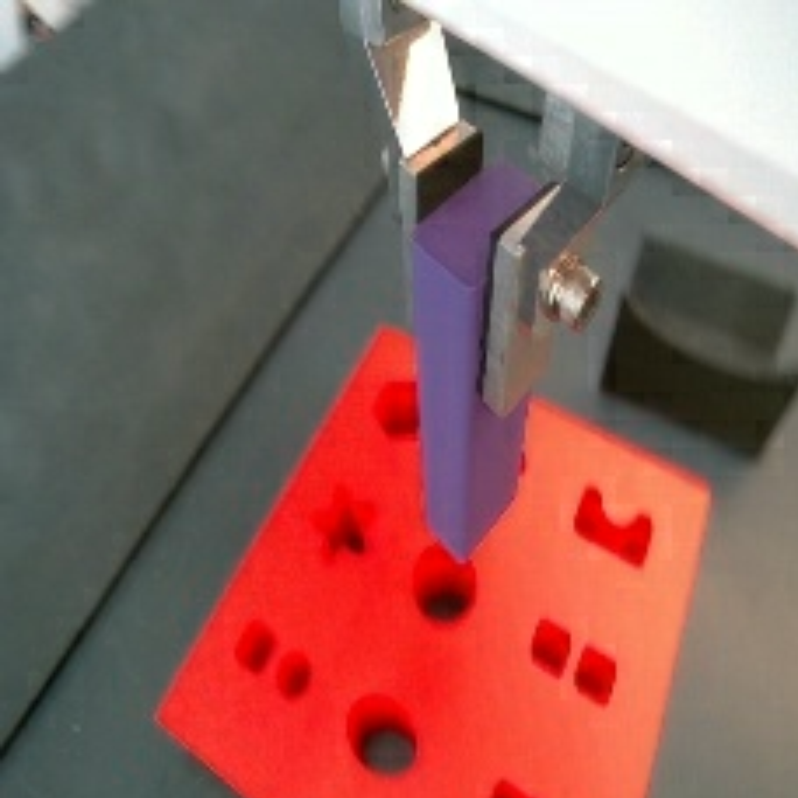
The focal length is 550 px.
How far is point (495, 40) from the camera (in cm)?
8.0
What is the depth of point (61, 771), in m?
0.31
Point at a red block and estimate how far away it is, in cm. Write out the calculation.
Position in the image: (519, 687)
Edge pixels: (250, 549), (656, 746)
Apparent size = √((656 − 250)² + (746 − 549)²) = 451 px
Real size ≈ 22.9 cm
Distance = focal length × real size / apparent size = 550 × 22.9 / 451 = 27.9 cm
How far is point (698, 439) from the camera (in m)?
0.40
